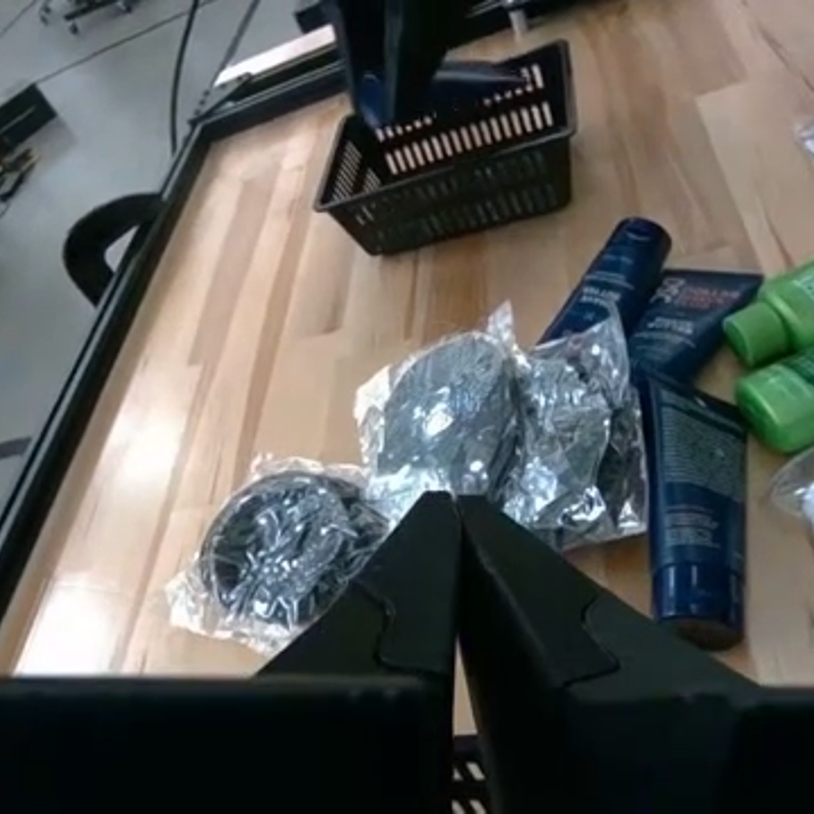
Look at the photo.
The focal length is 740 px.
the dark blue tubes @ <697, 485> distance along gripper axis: 13.4 centimeters
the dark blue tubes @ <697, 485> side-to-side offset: 9.7 centimeters to the right
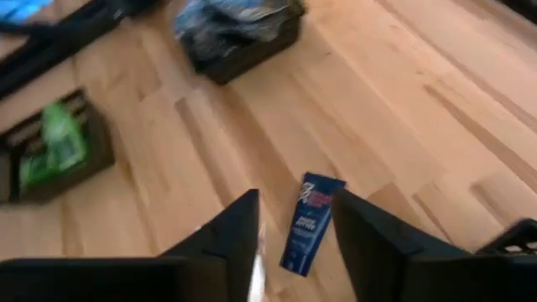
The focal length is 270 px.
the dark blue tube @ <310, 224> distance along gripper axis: 12.8 centimeters
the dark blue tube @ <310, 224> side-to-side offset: 2.4 centimeters to the right
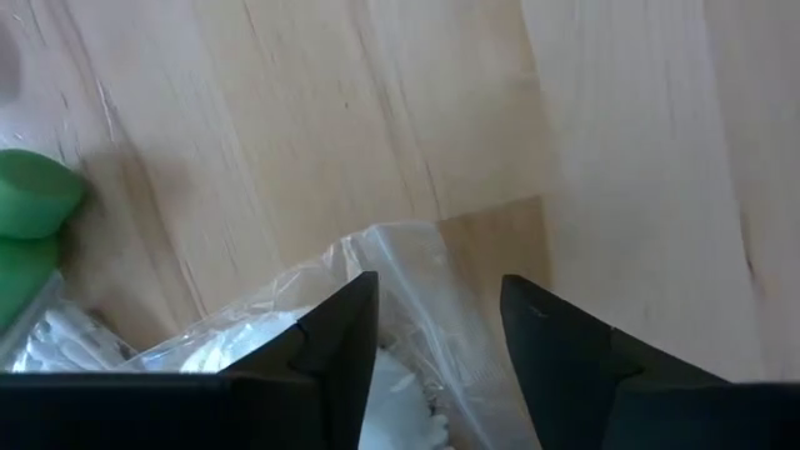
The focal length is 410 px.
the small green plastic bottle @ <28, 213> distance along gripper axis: 1.5 centimeters
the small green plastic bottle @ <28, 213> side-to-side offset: 12.0 centimeters to the left
